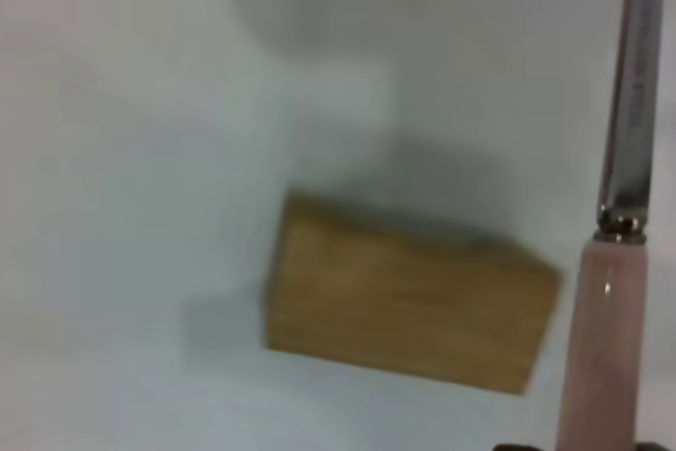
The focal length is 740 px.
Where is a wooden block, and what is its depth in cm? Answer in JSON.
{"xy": [407, 298], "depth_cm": 18.2}
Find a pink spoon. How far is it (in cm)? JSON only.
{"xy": [603, 353], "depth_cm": 12.2}
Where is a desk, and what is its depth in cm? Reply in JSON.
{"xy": [62, 244], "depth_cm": 20.0}
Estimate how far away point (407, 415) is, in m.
0.222
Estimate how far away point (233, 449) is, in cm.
22.5
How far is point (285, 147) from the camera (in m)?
0.192
